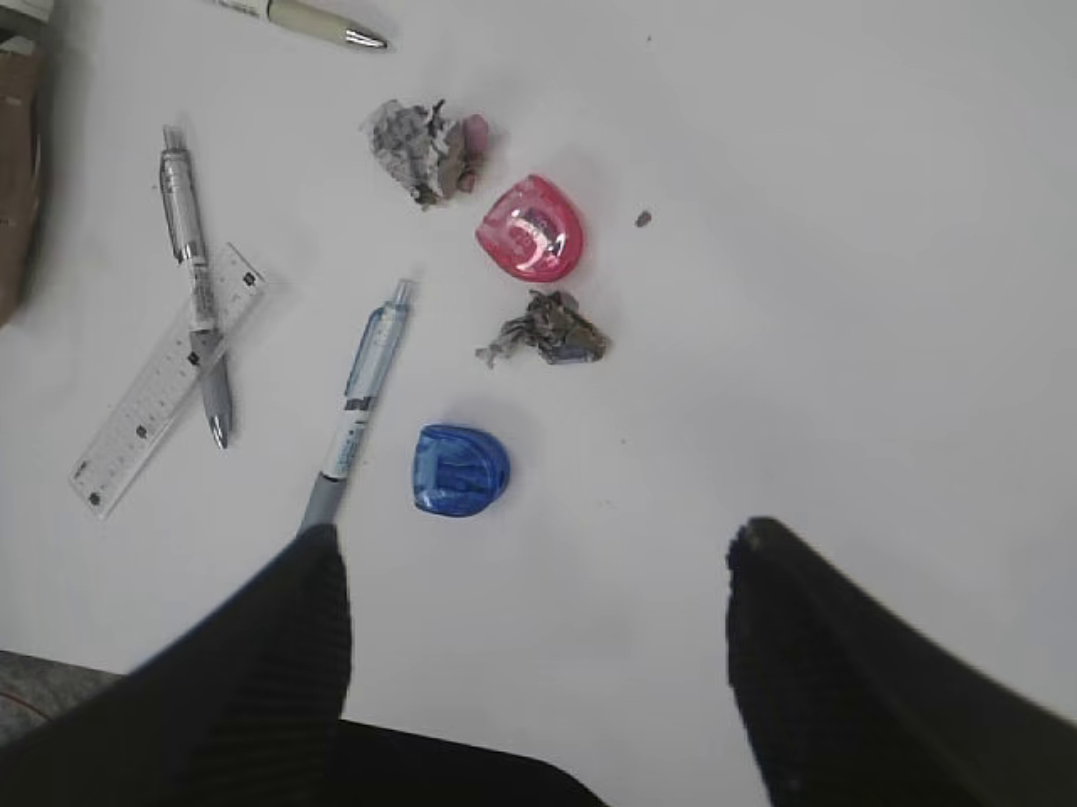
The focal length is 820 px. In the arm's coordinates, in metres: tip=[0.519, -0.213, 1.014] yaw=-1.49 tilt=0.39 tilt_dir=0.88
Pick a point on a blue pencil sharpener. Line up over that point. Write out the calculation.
Blue pencil sharpener: pixel (461, 463)
Going straight down, the gripper lands at: (680, 349)
Error right in the picture ≈ -0.088 m
Error up in the picture ≈ -0.049 m
Picture right, in the arm's axes = (cos(yaw), sin(yaw)) = (cos(-1.49), sin(-1.49)) = (0.081, -0.997)
Picture up, in the arm's axes = (-sin(yaw), cos(yaw)) = (0.997, 0.081)
Move = error right × picture right + error up × picture up = -0.088 × (0.081, -0.997) + (-0.049) × (0.997, 0.081) = (-0.056, 0.084) m
Goal = tip + move = (0.519, -0.213) + (-0.056, 0.084) = (0.463, -0.129) m
Length of the move = √((-0.056)² + 0.084²) = 0.101 m
Lined up to begin with (within 0.02 m)? 0.101 ≥ 0.02, so no
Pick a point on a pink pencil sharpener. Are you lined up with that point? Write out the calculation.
Pink pencil sharpener: pixel (532, 231)
Going straight down, the gripper lands at: (680, 349)
Error right in the picture ≈ -0.058 m
Error up in the picture ≈ 0.048 m
Picture right, in the arm's axes = (cos(yaw), sin(yaw)) = (cos(-1.49), sin(-1.49)) = (0.081, -0.997)
Picture up, in the arm's axes = (-sin(yaw), cos(yaw)) = (0.997, 0.081)
Move = error right × picture right + error up × picture up = -0.058 × (0.081, -0.997) + 0.048 × (0.997, 0.081) = (0.043, 0.062) m
Goal = tip + move = (0.519, -0.213) + (0.043, 0.062) = (0.562, -0.151) m
Length of the move = √(0.043² + 0.062²) = 0.075 m
Lined up (within 0.02 m)? 0.075 ≥ 0.02, so no
